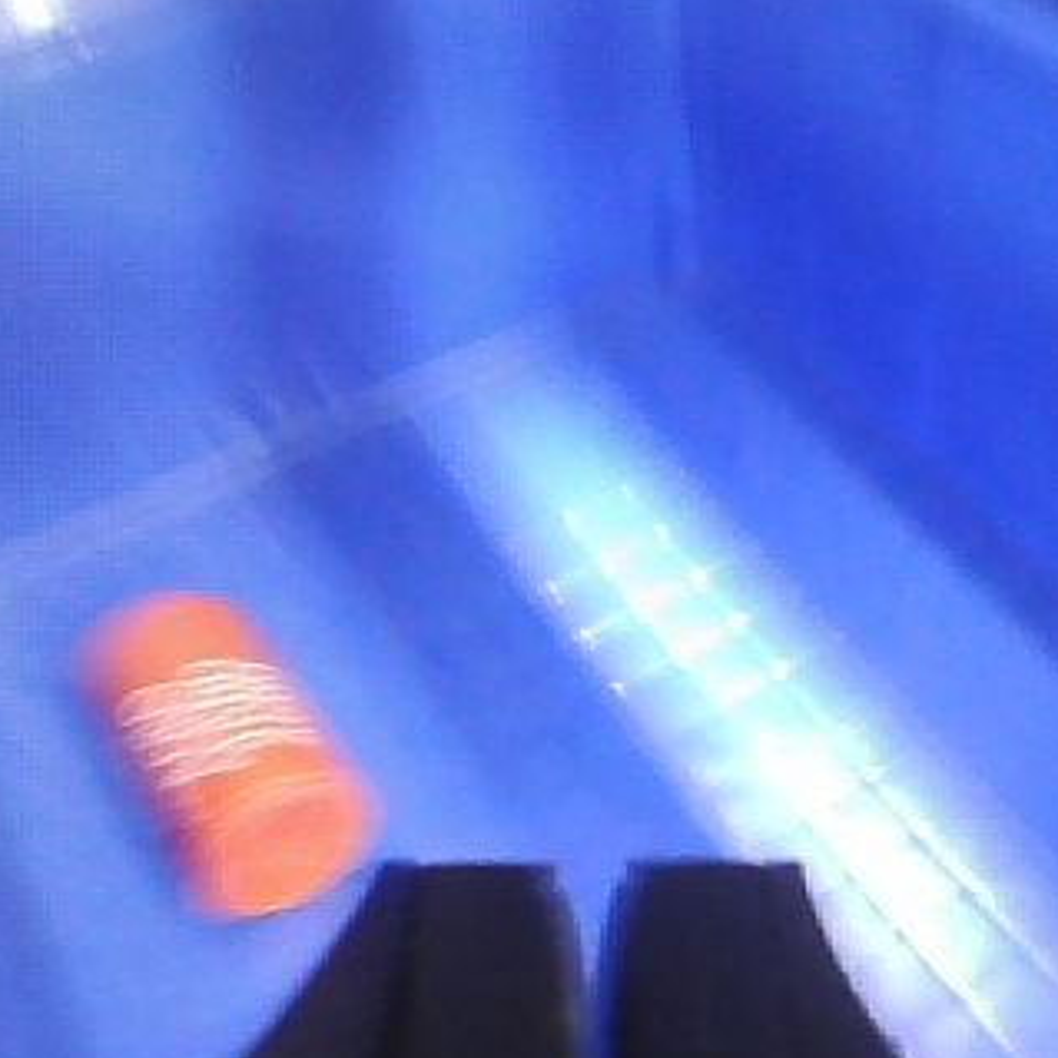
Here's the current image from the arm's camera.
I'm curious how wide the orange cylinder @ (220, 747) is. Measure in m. 0.05 meters
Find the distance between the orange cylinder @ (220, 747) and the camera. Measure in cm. 43 centimeters
